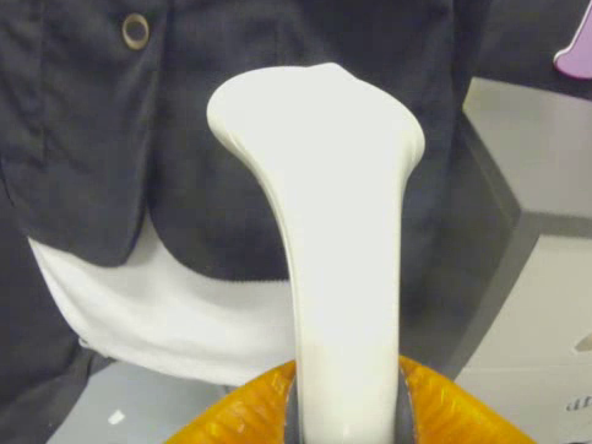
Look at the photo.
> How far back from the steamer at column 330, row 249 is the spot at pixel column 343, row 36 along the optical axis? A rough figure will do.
Roughly 7 centimetres
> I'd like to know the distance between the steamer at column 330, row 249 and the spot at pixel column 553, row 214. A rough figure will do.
Roughly 11 centimetres
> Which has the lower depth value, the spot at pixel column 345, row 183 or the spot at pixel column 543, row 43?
The spot at pixel column 345, row 183
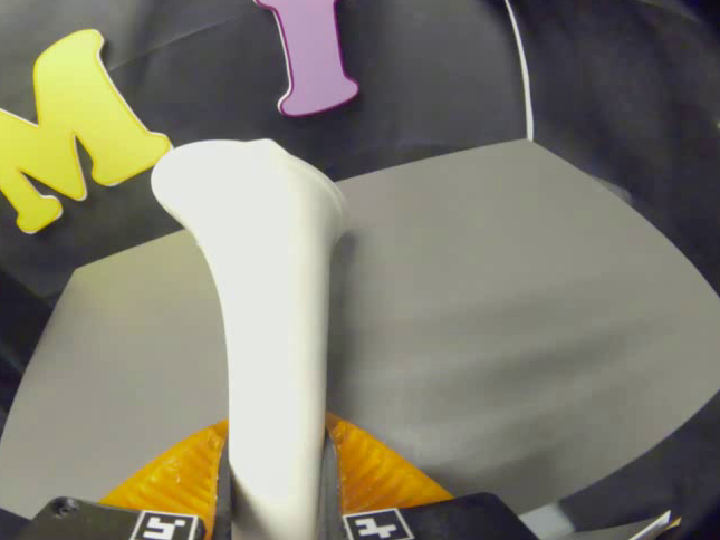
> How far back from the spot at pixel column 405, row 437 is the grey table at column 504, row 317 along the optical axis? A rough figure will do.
Roughly 4 centimetres
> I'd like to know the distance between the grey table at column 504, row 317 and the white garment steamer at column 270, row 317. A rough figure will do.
Roughly 12 centimetres
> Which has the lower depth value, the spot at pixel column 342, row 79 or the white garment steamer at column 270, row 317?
The white garment steamer at column 270, row 317
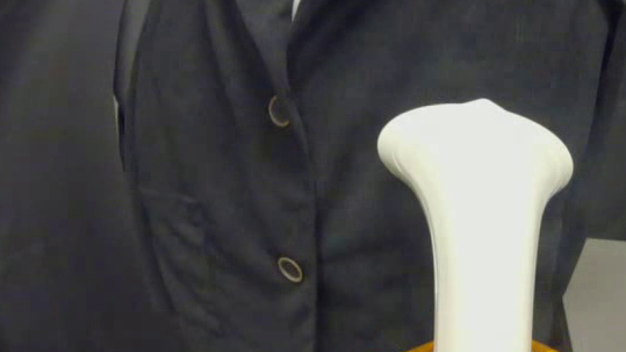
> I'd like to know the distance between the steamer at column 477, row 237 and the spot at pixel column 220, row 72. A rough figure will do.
Roughly 23 centimetres
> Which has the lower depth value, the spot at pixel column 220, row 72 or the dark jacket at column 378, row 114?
The dark jacket at column 378, row 114
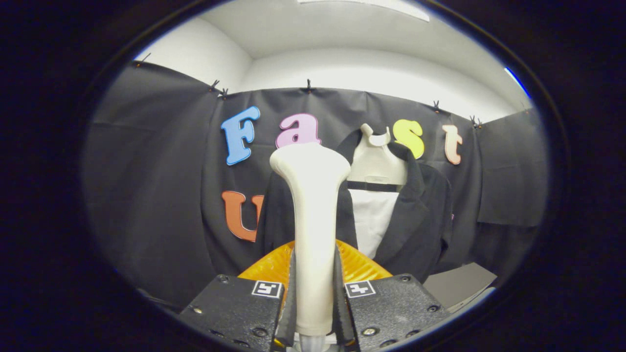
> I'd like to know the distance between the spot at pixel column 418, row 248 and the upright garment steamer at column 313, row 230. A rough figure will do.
Roughly 24 centimetres
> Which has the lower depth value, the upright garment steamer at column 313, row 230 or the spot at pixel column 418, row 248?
The upright garment steamer at column 313, row 230
